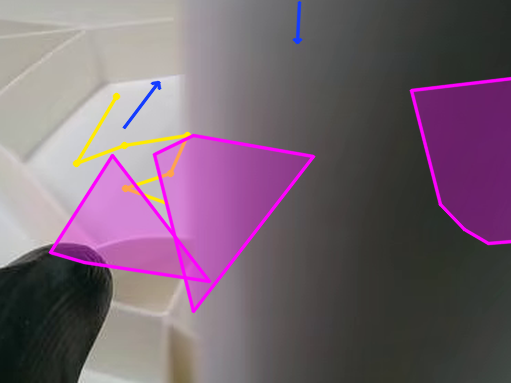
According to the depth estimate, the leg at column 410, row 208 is 0.060m from the camera.
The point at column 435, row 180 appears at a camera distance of 0.058m.
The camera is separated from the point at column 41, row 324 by 0.070m.
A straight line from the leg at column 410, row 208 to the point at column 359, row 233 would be 0.008m long.
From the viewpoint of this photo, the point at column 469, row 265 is 0.059m away.
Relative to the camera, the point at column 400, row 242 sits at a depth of 0.062m.
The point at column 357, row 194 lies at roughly 0.066m from the camera.
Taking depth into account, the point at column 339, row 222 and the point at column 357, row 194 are 0.005m apart.
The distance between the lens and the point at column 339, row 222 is 0.069m.
